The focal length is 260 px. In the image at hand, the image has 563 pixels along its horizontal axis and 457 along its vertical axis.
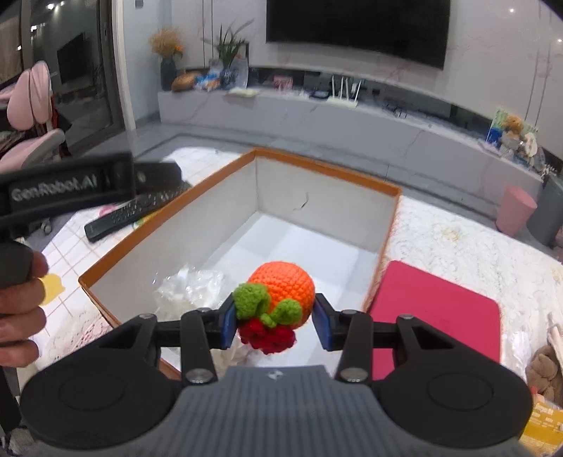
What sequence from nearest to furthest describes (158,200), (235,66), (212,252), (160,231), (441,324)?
(441,324)
(160,231)
(212,252)
(158,200)
(235,66)

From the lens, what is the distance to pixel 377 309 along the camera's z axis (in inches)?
6.33

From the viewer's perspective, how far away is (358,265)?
1.127ft

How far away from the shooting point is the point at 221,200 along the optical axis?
34.0cm

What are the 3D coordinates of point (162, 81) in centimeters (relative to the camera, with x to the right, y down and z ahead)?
(-103.4, -139.3, 188.4)

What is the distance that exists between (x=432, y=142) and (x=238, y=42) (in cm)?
155.3

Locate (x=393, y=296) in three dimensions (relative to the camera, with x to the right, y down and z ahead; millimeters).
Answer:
(80, 41, 169)

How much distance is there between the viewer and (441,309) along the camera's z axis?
160 millimetres

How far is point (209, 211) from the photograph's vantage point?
324 millimetres

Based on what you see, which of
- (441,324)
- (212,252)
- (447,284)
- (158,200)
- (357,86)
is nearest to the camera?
(441,324)

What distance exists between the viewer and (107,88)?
5.580ft

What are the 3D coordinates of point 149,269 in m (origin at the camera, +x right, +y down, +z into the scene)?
(-0.136, 0.034, 0.252)

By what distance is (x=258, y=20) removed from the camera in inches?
56.18

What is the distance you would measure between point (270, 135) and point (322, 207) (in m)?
1.55

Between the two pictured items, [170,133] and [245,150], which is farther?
[170,133]

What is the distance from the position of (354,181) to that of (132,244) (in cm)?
26.3

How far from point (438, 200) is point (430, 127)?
0.47 metres

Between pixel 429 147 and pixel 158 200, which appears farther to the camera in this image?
pixel 429 147

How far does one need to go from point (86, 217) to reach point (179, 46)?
214.1 centimetres

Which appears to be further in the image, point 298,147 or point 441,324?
point 298,147

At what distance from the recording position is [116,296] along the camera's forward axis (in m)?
0.22

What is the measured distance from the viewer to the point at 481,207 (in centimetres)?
121.7

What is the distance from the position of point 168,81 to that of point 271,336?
2.47 metres
